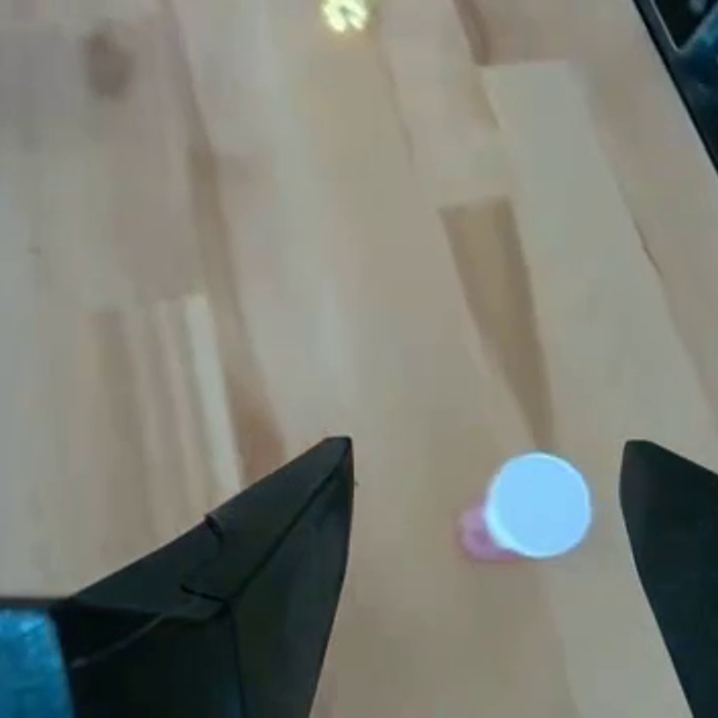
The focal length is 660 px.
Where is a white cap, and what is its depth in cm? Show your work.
Position in the image: (537, 501)
Edge pixels: (489, 489), (589, 522)
Span in the image = √((589 - 489)² + (522 - 489)²) = 105 px
Physical span ≈ 2.7 cm
Distance = focal length · physical span / span in the image = 660 · 2.7 / 105 = 17.0 cm
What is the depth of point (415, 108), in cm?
28.9
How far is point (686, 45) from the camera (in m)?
0.302
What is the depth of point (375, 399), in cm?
24.1
